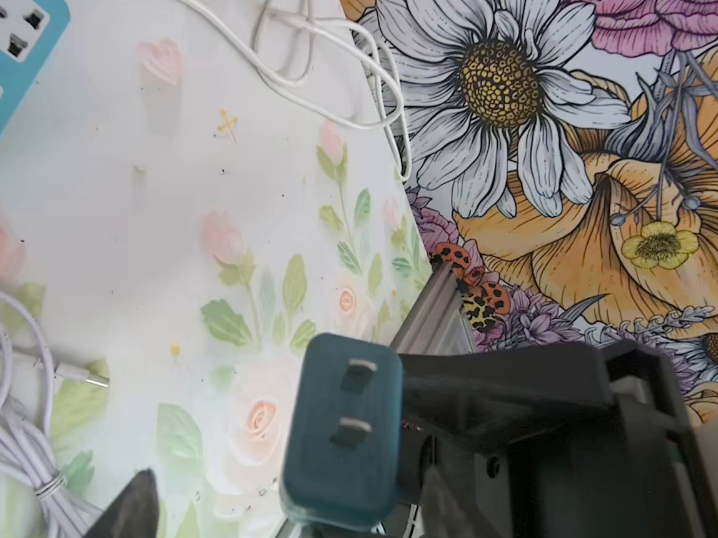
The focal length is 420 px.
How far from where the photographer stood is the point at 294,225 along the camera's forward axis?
1.282 feet

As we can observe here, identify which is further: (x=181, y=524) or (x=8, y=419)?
(x=181, y=524)

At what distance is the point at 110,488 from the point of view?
0.232 m

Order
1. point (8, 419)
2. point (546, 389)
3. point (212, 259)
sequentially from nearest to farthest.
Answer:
point (546, 389) → point (8, 419) → point (212, 259)

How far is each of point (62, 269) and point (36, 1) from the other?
5.30 inches

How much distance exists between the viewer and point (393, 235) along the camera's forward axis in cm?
54.4

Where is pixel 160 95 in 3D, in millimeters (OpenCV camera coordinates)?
(-144, -118, 284)

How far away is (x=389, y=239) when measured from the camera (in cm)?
53.5

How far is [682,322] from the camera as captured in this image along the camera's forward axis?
58.5 centimetres

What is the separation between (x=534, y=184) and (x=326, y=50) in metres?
0.309

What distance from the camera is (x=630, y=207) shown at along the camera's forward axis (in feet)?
1.795

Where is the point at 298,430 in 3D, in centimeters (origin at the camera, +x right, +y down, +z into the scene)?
(-1.6, 3.8, 10.7)

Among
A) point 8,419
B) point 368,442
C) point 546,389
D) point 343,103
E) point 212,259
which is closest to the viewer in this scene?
point 368,442

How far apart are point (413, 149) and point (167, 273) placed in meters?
0.437

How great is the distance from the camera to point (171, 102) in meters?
0.291

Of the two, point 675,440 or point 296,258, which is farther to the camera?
point 296,258

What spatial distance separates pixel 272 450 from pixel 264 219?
0.593 ft

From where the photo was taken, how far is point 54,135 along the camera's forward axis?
0.222 m

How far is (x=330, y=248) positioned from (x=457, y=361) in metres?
0.300

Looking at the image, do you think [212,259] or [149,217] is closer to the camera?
[149,217]

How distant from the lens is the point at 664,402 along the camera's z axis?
148 millimetres

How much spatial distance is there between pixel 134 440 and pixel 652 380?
0.260 metres

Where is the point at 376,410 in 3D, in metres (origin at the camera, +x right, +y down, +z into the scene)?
(0.004, 0.034, 0.112)
